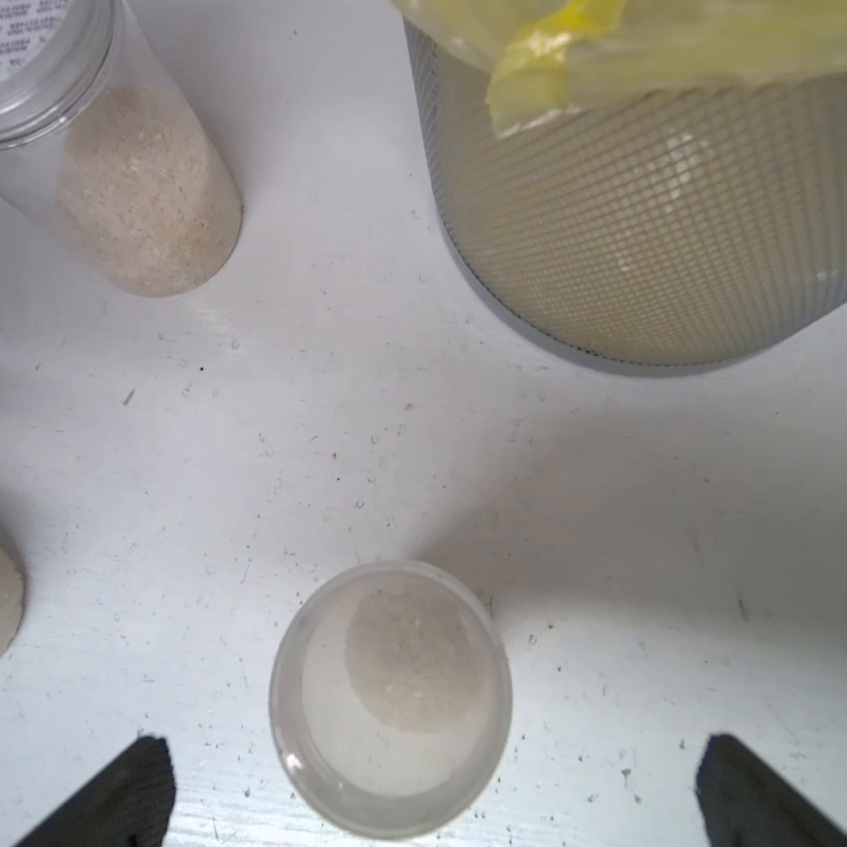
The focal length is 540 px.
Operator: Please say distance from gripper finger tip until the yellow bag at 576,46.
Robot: 11.7 cm
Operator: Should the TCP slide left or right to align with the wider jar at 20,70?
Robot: left
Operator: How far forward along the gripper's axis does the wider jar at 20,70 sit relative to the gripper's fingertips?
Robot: 12.5 cm
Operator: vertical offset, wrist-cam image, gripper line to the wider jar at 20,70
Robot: up 11.2 cm
